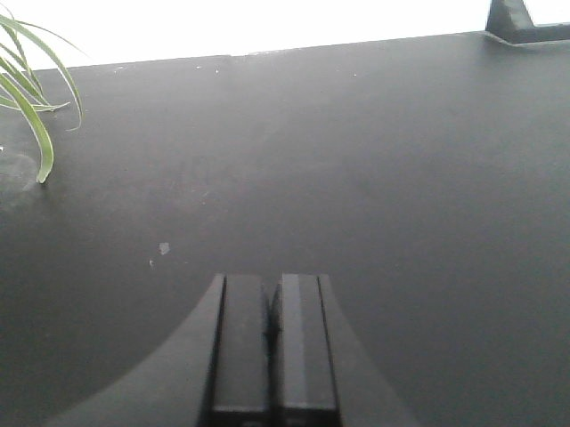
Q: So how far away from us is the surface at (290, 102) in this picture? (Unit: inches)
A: 22.8 in
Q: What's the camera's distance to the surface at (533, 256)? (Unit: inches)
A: 12.1 in
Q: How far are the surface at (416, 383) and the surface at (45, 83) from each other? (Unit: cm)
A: 70.5 cm
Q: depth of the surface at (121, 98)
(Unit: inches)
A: 25.2 in
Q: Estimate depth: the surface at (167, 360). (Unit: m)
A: 0.079 m
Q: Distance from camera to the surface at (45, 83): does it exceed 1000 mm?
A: No
